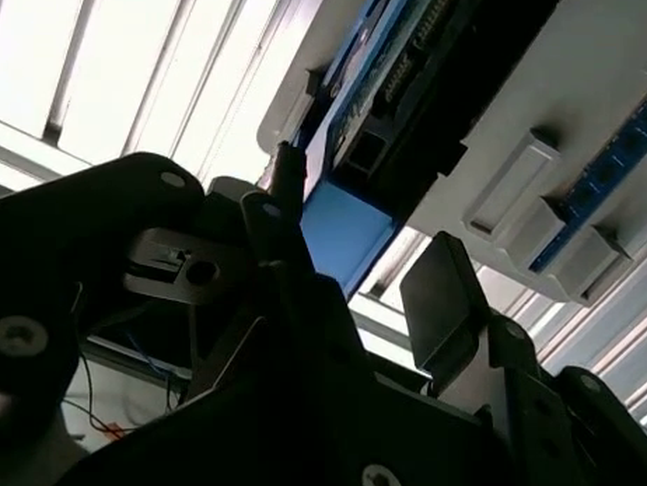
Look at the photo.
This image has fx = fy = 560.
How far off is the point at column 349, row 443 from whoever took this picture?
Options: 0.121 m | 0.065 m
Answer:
0.065 m
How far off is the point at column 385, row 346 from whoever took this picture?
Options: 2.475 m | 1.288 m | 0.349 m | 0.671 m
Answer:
0.349 m
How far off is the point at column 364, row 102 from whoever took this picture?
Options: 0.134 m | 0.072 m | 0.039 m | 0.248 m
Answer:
0.134 m
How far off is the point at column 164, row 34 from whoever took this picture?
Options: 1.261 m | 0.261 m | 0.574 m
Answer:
0.261 m
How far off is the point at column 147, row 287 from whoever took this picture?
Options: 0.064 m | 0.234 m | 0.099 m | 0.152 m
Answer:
0.099 m
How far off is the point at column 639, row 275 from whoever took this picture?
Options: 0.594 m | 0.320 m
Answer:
0.320 m
